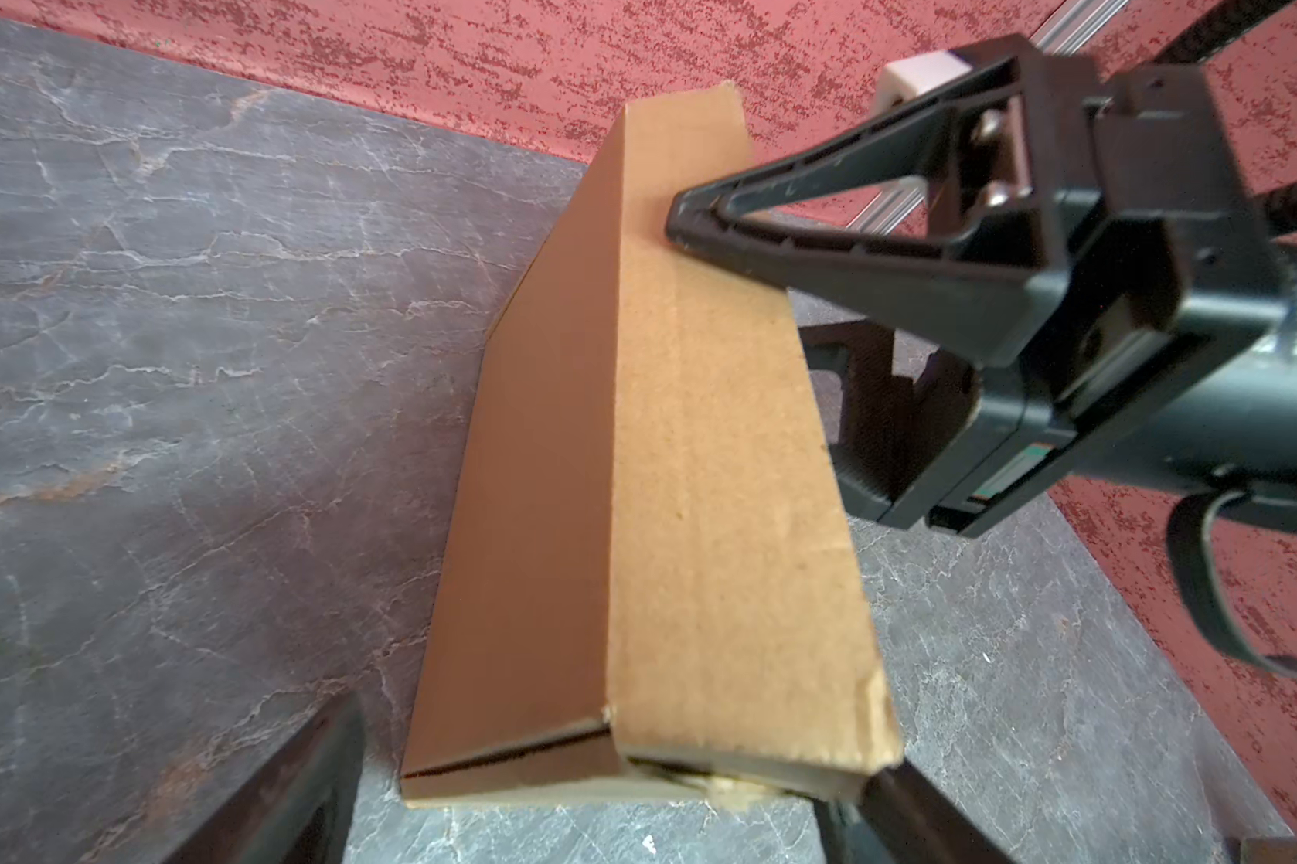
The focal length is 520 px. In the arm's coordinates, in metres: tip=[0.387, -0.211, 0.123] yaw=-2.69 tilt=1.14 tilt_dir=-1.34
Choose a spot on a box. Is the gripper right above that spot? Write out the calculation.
Box: pixel (655, 648)
Going straight down, the gripper lands at: (574, 723)
Gap right in the picture ≈ 0.004 m
Gap up in the picture ≈ 0.008 m
Picture right, in the arm's axes = (cos(yaw), sin(yaw)) = (cos(-2.69), sin(-2.69)) = (-0.900, -0.436)
Picture up, in the arm's axes = (-sin(yaw), cos(yaw)) = (0.436, -0.900)
Move = gap right × picture right + gap up × picture up = 0.004 × (-0.900, -0.436) + 0.008 × (0.436, -0.900) = (0.000, -0.009) m
Goal = tip + move = (0.387, -0.211) + (0.000, -0.009) = (0.387, -0.220) m
Distance to move = √(0.000² + (-0.009)²) = 0.009 m
Lined up (within 0.02 m)? 0.009 < 0.02, so yes
